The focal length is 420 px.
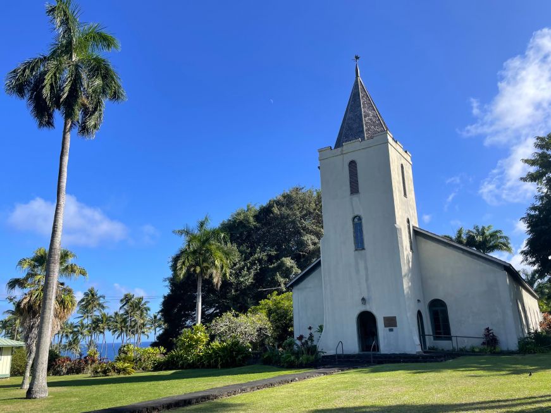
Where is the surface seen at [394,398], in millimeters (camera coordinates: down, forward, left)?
(4046, 8742, -2502)

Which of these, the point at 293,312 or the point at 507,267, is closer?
the point at 507,267

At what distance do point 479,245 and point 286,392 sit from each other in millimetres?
36624

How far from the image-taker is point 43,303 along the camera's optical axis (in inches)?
549

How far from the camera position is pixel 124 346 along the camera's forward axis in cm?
2570

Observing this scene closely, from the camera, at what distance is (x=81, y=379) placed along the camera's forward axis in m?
20.8

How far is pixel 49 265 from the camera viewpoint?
14.2 m

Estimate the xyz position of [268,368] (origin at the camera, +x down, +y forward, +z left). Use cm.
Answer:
(748, 1919, 32)

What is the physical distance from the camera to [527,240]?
2558 cm

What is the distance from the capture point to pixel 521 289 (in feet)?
88.3

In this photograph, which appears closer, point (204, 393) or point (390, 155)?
point (204, 393)

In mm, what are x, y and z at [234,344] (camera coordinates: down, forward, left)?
(7536, 22703, 2247)

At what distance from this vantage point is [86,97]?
52.9 feet

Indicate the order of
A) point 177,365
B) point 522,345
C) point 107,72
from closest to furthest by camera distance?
point 107,72
point 522,345
point 177,365

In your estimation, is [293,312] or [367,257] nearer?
[367,257]

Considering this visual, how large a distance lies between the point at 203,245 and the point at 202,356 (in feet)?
31.0

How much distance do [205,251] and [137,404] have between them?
22387mm

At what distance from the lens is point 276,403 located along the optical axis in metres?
8.99

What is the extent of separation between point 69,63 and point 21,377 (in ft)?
72.9

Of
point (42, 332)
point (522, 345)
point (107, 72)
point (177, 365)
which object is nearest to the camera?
point (42, 332)

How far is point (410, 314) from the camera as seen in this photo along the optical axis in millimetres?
20547

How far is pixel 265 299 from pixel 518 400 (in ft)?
90.8

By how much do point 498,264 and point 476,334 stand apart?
3.73 meters
